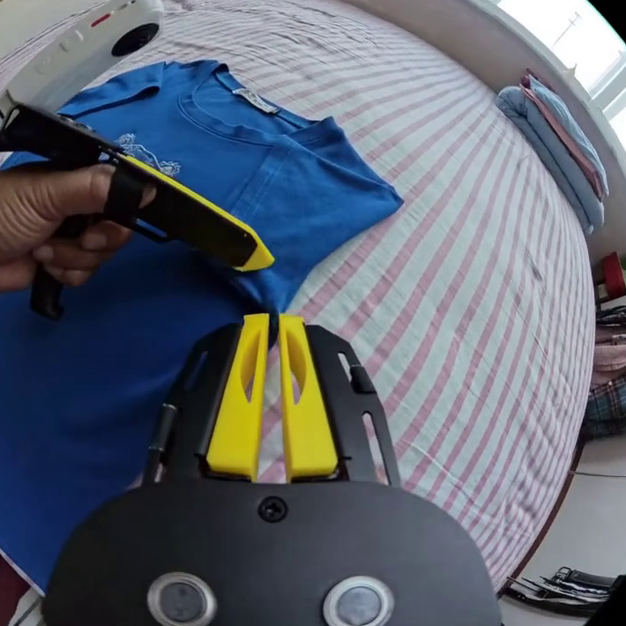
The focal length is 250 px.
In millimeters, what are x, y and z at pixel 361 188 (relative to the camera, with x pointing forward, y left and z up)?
(290, -66, 156)

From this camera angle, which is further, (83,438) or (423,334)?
(423,334)

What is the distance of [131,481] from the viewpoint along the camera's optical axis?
15.3 centimetres

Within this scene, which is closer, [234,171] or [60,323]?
[60,323]

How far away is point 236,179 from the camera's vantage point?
250mm

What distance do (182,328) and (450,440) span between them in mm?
318

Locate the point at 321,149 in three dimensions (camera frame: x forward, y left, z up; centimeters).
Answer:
(29.5, -1.8, 22.1)

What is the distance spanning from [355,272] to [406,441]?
188 millimetres

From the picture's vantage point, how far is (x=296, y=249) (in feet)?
0.795

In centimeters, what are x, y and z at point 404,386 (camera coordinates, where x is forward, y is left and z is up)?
(24.7, -9.8, -7.6)

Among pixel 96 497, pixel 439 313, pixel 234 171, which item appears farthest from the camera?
pixel 439 313

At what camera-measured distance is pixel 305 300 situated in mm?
242

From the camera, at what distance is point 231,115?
272mm

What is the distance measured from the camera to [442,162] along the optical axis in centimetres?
37.8

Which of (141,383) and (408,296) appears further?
(408,296)

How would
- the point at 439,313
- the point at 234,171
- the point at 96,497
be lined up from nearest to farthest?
1. the point at 96,497
2. the point at 234,171
3. the point at 439,313

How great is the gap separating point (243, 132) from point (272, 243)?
0.175 meters

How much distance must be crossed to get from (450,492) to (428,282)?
26.4 centimetres

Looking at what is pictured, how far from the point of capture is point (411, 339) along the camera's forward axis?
0.265m

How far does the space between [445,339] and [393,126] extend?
1.222 ft

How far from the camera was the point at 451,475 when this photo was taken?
24.1cm

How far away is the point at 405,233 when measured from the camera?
30.3 cm

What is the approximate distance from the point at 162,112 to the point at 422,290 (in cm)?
44.0
